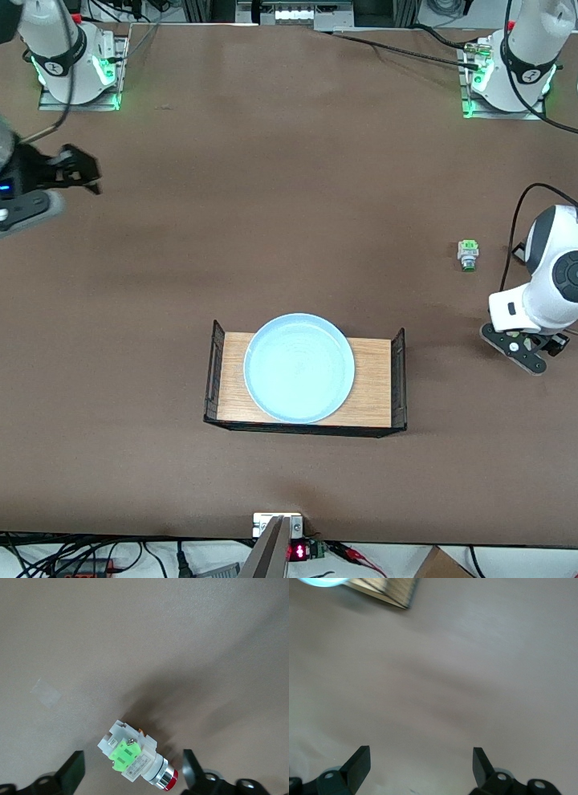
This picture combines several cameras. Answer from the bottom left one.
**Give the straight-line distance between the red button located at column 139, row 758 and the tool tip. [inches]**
It's 0.2 in.

